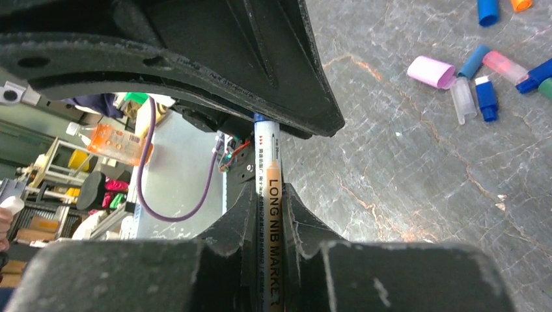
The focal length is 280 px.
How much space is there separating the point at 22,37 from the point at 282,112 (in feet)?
0.271

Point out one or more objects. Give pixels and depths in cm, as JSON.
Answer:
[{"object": "blue cap", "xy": [259, 117], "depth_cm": 12.3}, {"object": "lilac cap", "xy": [431, 71], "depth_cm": 27.3}]

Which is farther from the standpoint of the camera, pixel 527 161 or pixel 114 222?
pixel 114 222

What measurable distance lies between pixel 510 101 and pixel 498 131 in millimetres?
28

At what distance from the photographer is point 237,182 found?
0.454m

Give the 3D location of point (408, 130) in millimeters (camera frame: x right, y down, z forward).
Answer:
(137, -27, 288)

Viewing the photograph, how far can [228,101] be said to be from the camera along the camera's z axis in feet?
0.401

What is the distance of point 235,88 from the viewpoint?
0.352 ft

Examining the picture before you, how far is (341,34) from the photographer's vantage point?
16.21 inches

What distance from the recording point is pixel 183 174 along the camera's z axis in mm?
609

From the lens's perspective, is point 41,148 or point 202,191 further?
point 41,148

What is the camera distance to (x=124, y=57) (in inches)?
3.38

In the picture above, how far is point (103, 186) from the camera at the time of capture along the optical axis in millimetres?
2065

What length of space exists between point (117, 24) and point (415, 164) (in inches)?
10.42

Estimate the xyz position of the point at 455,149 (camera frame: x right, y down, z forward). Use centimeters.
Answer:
(16.2, -0.7, 24.9)

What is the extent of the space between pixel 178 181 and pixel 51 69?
0.557 metres

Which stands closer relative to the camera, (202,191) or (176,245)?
(176,245)

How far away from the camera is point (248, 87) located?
0.113 meters
